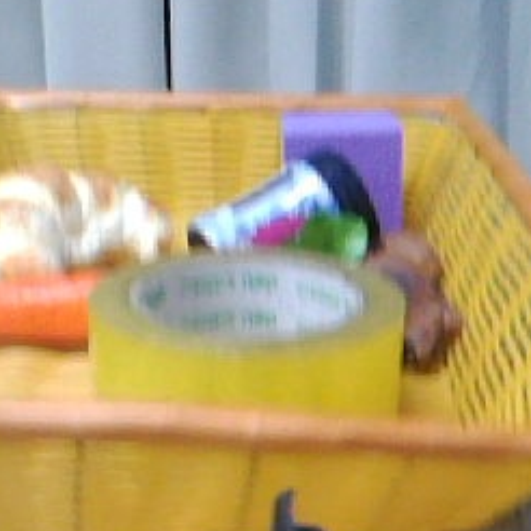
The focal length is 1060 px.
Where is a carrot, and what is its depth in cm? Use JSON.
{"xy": [44, 307], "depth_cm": 44.2}
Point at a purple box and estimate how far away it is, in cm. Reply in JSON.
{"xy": [365, 134], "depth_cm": 53.0}
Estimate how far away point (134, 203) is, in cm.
52.8
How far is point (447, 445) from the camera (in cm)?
26.6
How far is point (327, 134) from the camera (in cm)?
53.0
